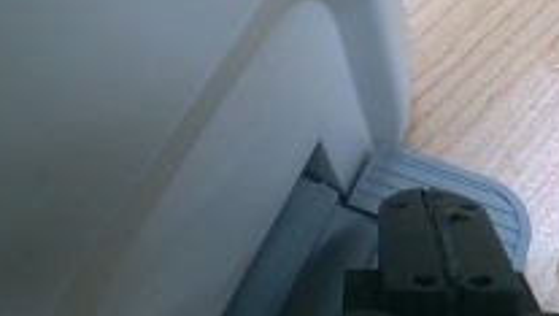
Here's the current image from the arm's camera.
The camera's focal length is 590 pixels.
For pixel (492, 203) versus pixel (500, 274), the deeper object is pixel (492, 203).
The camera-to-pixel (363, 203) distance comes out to 10.4 centimeters.
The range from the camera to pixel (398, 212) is 9.3 centimeters.
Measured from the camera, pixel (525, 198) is 12.1 centimeters away.
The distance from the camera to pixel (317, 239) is 9.8 centimeters.
